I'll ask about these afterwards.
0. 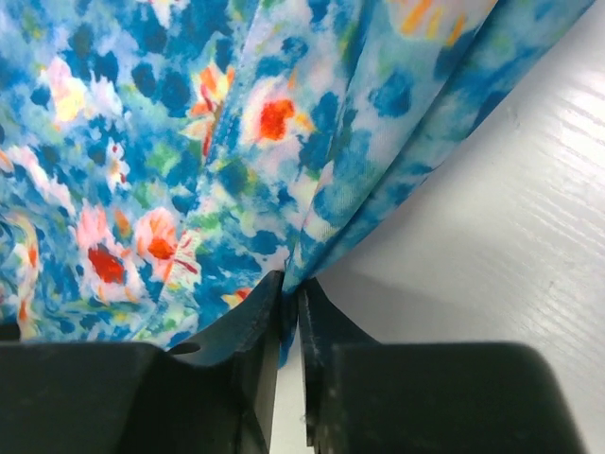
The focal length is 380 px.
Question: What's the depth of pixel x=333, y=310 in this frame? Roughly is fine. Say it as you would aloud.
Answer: Ten centimetres.

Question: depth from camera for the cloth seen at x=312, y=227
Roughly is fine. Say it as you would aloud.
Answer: Twelve centimetres.

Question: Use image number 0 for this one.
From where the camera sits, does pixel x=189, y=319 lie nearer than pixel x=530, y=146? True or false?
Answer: False.

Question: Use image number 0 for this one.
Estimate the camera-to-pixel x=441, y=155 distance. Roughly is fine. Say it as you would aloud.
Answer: Ten centimetres.

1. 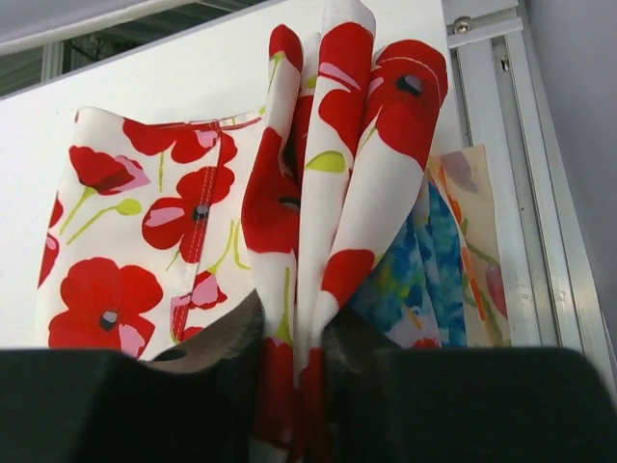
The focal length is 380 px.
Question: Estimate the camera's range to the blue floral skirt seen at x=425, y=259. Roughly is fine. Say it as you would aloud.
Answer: Sixteen centimetres.

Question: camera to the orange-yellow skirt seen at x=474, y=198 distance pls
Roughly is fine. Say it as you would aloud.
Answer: Twenty centimetres.

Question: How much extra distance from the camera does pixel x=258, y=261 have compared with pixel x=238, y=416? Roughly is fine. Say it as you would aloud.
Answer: Three centimetres.

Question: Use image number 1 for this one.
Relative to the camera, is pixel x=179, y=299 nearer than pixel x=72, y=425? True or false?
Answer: False.

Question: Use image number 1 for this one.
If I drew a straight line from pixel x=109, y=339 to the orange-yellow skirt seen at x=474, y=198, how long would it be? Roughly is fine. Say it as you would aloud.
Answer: Nineteen centimetres.

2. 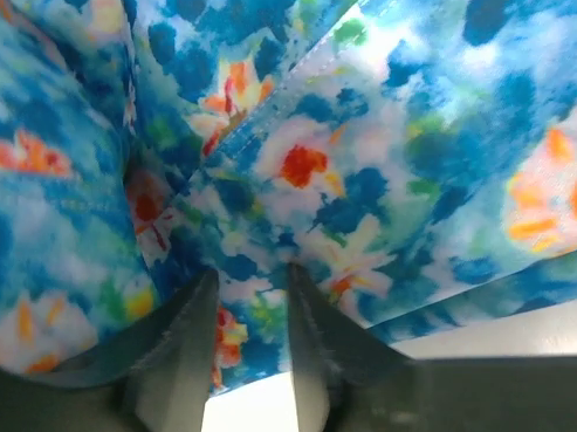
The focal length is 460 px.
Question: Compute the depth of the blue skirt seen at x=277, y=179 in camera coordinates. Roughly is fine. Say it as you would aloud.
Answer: Fourteen centimetres.

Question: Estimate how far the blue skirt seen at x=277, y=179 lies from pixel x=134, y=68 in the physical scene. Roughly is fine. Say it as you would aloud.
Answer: Seven centimetres.

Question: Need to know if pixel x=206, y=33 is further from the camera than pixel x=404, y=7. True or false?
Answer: True.

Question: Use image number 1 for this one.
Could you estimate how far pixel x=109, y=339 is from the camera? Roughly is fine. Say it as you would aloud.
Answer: Eighteen centimetres.

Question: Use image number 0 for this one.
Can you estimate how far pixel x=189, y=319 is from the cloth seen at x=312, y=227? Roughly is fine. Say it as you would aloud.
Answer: Nine centimetres.

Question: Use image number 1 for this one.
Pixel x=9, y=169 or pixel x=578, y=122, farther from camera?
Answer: Pixel x=9, y=169.

